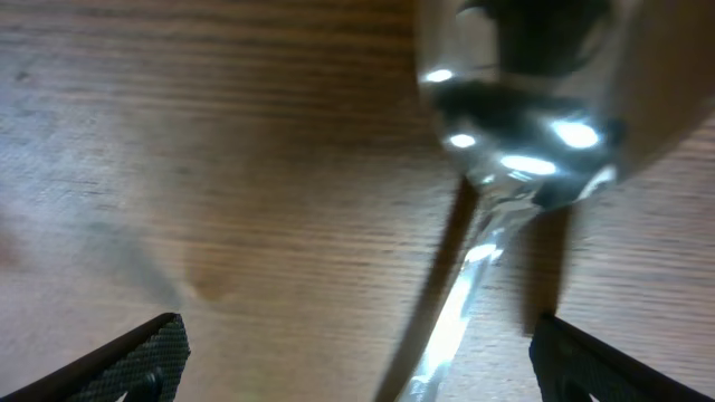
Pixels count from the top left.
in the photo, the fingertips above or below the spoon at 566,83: below
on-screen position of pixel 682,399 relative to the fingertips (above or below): below
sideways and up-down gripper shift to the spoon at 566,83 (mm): right by 34, up by 64
